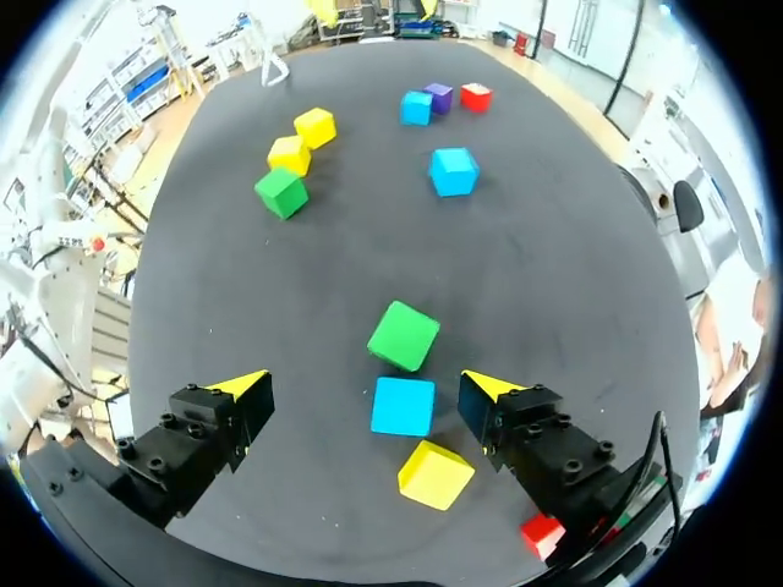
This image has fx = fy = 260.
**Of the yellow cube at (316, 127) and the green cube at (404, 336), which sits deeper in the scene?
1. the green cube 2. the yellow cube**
2. the yellow cube

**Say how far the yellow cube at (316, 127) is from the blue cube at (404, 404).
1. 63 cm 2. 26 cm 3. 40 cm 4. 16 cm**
2. 26 cm

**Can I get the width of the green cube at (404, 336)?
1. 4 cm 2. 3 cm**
2. 3 cm

